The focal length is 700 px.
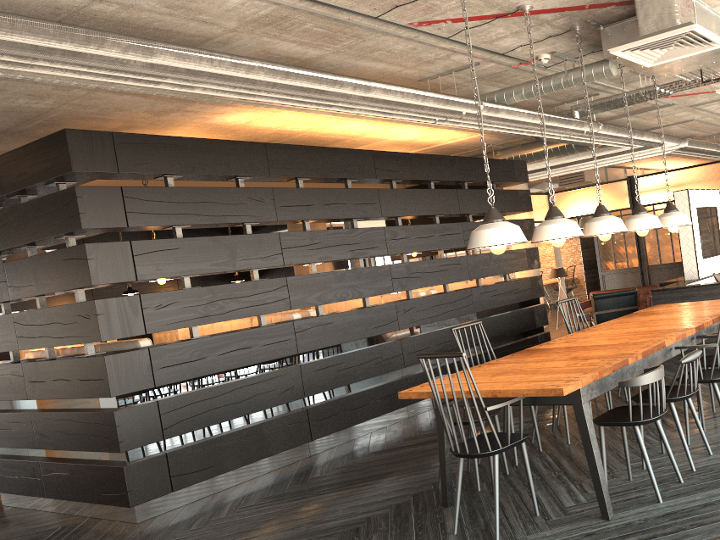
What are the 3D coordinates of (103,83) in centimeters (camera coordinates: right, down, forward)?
(-171, -131, 586)

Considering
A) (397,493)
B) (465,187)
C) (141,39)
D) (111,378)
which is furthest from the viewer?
(465,187)

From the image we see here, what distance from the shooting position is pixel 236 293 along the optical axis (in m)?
6.27

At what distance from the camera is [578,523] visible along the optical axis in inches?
143

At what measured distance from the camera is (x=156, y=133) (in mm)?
7620

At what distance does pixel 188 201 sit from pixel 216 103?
1026mm

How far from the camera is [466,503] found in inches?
173

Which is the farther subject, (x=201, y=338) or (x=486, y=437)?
(x=201, y=338)

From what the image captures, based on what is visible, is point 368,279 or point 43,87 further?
point 368,279

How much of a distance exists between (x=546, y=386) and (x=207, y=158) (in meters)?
3.70

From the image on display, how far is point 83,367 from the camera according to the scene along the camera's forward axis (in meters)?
5.80

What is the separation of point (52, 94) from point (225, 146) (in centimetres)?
115

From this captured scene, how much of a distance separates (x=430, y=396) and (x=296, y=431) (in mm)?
2656

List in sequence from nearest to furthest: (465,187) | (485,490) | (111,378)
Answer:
1. (485,490)
2. (111,378)
3. (465,187)

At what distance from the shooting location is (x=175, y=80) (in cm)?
454

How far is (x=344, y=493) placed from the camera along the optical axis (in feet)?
17.1

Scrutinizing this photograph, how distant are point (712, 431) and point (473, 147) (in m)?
6.13

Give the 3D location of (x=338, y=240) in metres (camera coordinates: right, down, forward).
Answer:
(-0.18, -0.28, 7.02)

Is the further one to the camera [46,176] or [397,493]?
[46,176]

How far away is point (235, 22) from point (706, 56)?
11.1ft

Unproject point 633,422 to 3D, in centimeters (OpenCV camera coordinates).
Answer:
(147, 86, 368)

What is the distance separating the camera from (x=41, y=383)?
628cm

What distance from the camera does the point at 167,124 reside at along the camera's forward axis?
727 cm
